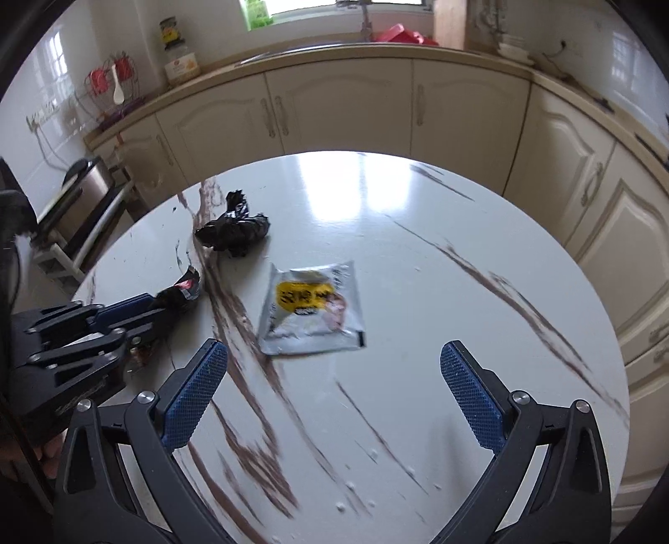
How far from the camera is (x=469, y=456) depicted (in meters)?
0.10

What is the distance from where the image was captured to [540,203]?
64.7 cm

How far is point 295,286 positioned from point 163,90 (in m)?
1.37

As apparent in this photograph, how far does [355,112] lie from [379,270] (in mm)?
701

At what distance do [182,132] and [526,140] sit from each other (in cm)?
122.2

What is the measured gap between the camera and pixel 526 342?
125mm

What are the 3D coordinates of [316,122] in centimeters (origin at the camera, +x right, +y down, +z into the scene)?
(-4.7, -45.9, 71.5)

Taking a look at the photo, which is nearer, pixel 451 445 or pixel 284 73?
pixel 451 445

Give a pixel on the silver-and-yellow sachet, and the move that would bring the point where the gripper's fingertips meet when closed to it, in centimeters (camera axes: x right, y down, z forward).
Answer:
(312, 310), offset (-1.3, -1.2, 2.8)

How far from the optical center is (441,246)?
179 millimetres

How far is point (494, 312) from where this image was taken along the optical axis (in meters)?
0.14

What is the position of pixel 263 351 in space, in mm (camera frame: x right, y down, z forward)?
(-41, 49, 145)

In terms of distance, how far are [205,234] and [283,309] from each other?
0.09m

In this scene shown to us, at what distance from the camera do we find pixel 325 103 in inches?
26.03

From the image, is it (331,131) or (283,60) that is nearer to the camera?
(283,60)

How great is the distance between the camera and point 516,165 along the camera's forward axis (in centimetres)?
74.4

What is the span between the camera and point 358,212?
0.692 feet
